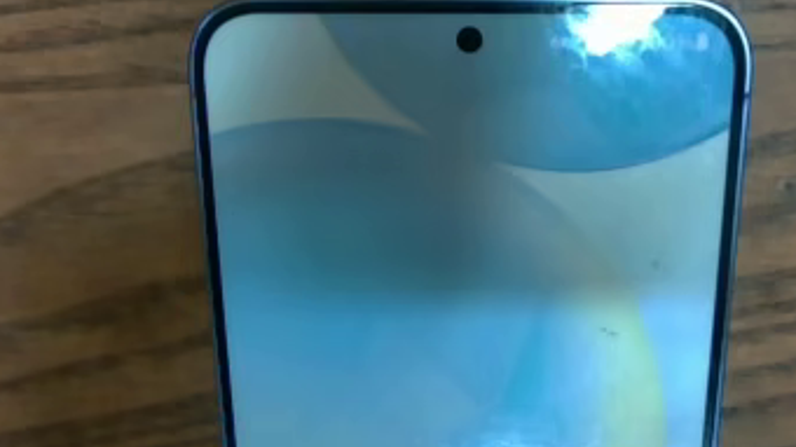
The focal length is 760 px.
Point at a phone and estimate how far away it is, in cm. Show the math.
Position in the image: (471, 153)
Edge pixels: (216, 340), (724, 340)
Apparent size = 724 - 216 = 508 px
Physical size: about 7.4 cm
Depth = focal length * physical size / apparent size = 760 * 7.4 / 508 = 11.1 cm
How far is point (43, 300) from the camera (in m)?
0.117
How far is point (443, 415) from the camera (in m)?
0.114
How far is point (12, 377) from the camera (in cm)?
12.0
